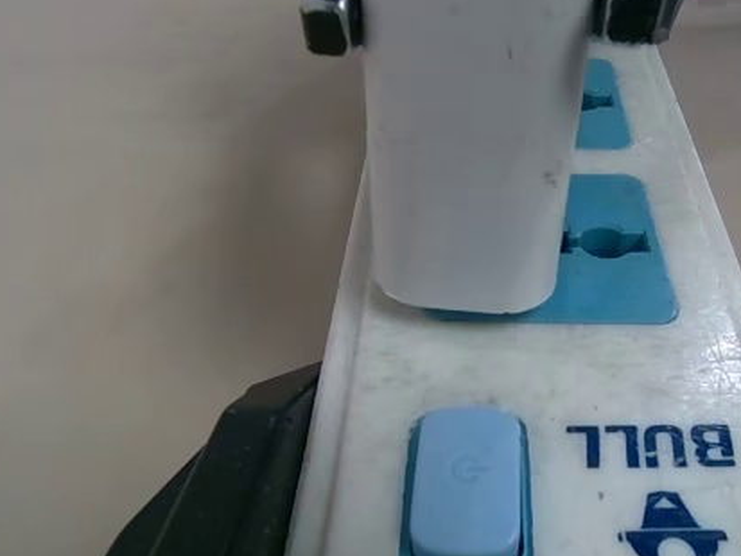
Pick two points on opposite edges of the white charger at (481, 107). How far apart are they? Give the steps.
Real span ≈ 2.3 cm
Opposite edges: (366, 107), (578, 107)
Span in pixels = 578 − 366 = 212 px
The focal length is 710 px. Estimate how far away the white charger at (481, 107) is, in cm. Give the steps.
Depth = focal length × real span / span in pixels = 710 × 2.3 / 212 = 7.7 cm
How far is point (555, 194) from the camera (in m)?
0.082
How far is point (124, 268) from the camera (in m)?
0.144
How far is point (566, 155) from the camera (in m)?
0.080
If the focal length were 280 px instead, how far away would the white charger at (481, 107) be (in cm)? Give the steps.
Depth = focal length × real span / span in pixels = 280 × 2.3 / 212 = 3.0 cm
